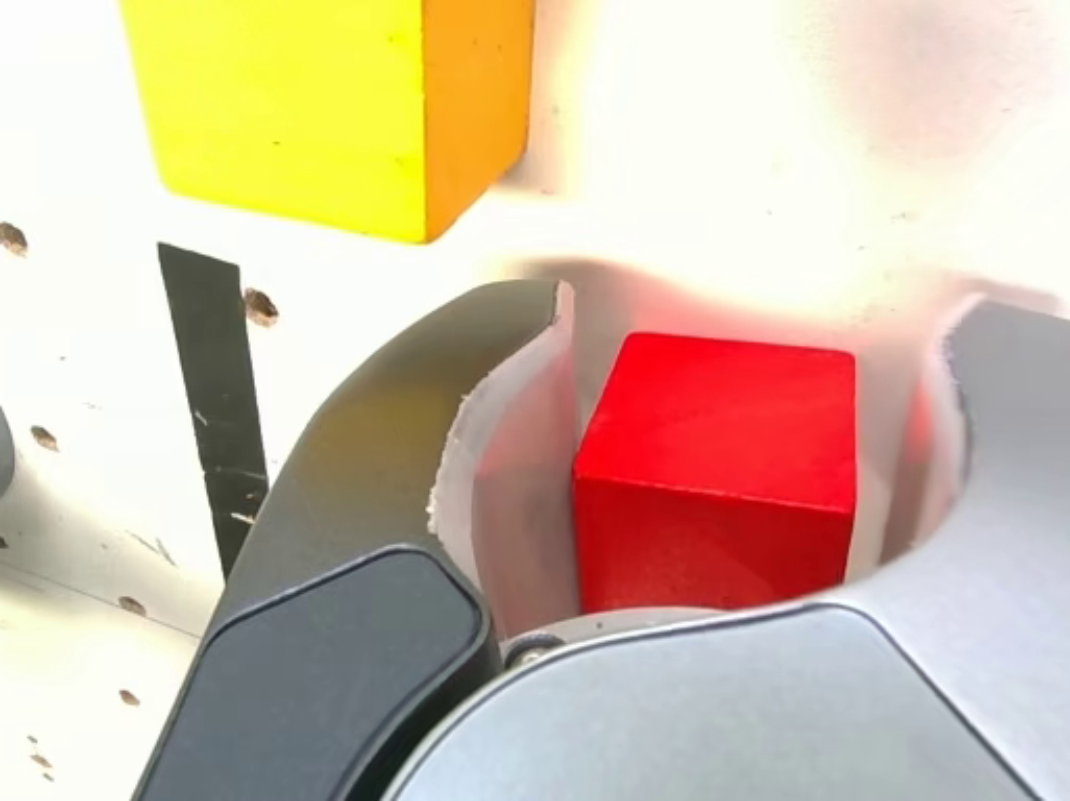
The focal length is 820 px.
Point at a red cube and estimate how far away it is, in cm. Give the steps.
Location: (718, 482)
Edges: (574, 473), (853, 468)
Apparent size = √((853 - 574)² + (473 - 468)²) = 279 px
True size ≈ 4.0 cm
Distance = focal length × true size / apparent size = 820 × 4.0 / 279 = 11.8 cm
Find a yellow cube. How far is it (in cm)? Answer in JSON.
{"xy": [328, 17], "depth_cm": 9.1}
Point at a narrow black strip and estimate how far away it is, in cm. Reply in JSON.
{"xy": [203, 288], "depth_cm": 17.6}
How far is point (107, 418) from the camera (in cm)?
21.2
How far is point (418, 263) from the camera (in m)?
0.156
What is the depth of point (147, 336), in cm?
19.0
